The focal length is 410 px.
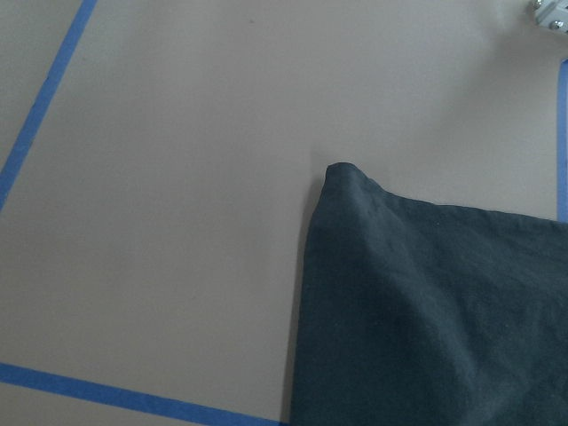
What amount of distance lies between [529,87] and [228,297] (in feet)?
1.024

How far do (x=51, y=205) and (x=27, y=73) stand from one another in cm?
9.9

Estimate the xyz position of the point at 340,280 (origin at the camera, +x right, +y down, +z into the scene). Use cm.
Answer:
(3.7, 4.2, 27.0)

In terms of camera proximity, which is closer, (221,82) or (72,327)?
(72,327)

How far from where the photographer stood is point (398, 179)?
1.021 feet

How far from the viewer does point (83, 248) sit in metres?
0.257

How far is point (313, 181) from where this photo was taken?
0.299m

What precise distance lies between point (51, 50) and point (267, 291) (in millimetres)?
229

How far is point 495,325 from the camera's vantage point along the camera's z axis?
28.2cm

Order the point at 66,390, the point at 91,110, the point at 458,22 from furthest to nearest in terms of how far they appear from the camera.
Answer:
the point at 458,22 > the point at 91,110 > the point at 66,390

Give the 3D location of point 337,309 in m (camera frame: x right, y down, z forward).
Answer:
(0.034, 0.060, 0.266)

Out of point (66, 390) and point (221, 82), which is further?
point (221, 82)

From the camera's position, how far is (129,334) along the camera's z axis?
0.248m

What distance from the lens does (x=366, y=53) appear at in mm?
338

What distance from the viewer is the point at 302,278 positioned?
0.908 feet

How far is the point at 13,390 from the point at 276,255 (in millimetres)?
170

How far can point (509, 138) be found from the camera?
338 millimetres

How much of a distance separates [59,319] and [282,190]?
161 millimetres

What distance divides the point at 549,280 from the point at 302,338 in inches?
7.52

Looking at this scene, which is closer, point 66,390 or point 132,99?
point 66,390

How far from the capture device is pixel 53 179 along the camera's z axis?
266mm

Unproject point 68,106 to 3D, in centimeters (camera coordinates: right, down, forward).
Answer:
(-14.7, -7.4, 28.2)

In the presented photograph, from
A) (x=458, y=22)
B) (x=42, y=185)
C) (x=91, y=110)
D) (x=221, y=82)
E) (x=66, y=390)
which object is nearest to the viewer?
(x=66, y=390)
